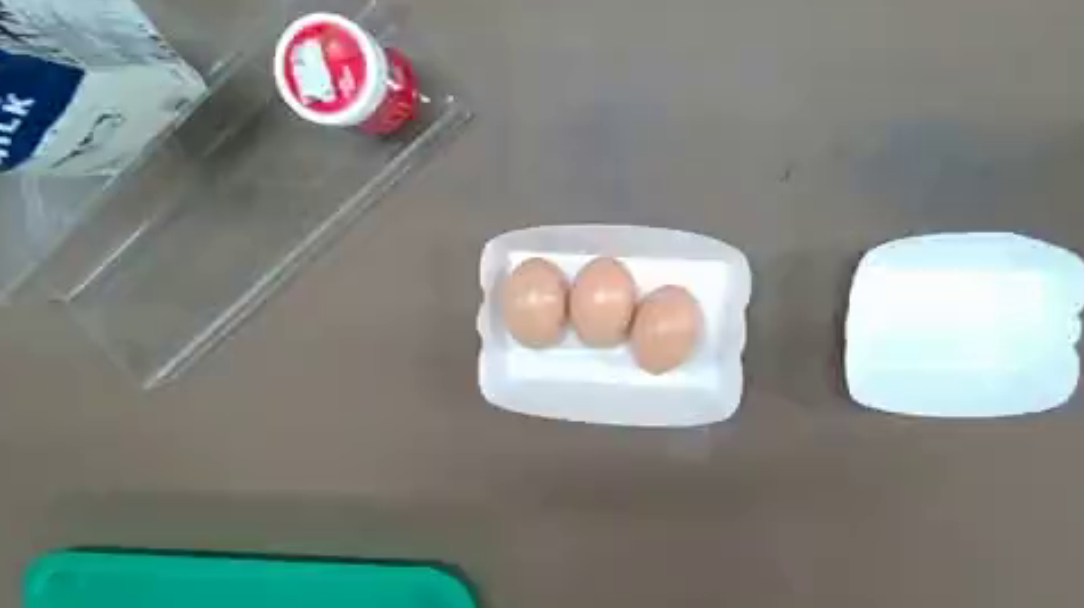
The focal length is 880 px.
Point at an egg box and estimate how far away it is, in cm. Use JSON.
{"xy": [577, 383], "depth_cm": 58.6}
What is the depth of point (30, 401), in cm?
62.4
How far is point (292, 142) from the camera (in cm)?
57.0
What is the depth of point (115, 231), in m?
0.590
